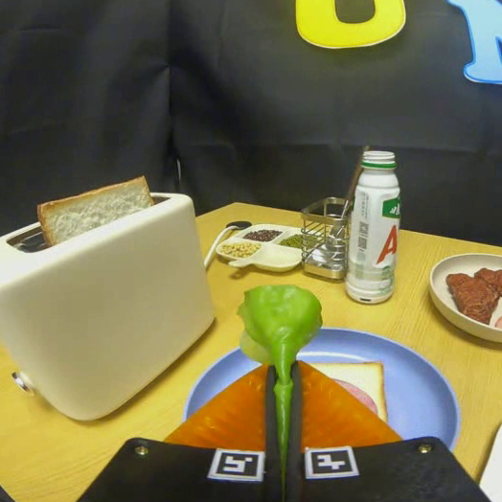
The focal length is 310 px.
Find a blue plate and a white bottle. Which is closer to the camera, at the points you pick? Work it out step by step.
Blue plate: at (421, 390), depth ≈ 21.0 cm
White bottle: at (373, 232), depth ≈ 33.4 cm
Compare the depths: 21.0 < 33.4
Answer: blue plate
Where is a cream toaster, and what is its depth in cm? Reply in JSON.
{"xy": [94, 308], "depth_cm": 18.3}
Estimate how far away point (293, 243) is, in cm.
53.8
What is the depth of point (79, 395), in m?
0.168
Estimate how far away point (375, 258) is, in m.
0.346
